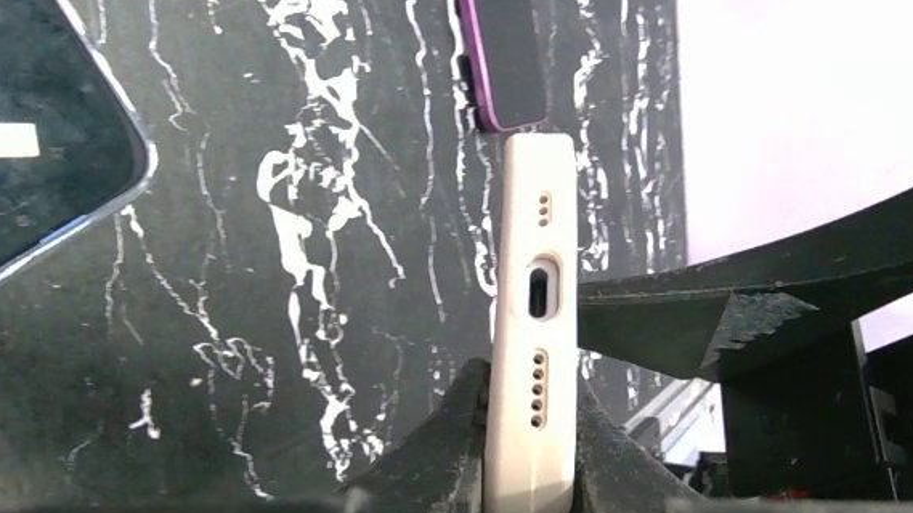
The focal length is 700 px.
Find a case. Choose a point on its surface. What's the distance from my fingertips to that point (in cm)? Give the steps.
Where the fingertips would meet: at (525, 381), depth ≈ 14.9 cm
Case: at (531, 226), depth ≈ 10.8 cm
Ahead = object depth - fingertip depth = 10.8 - 14.9 = -4.1 cm
Right of the fingertips ≈ 0.2 cm
Down from the fingertips ≈ -2.9 cm
Distance = sqrt(ahead^2 + right^2 + down^2) = sqrt((-4.1)^2 + 0.2^2 + (-2.9)^2) = 5.0 cm
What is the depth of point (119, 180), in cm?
19.9
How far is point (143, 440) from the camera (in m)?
0.218
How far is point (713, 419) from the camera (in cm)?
79.5
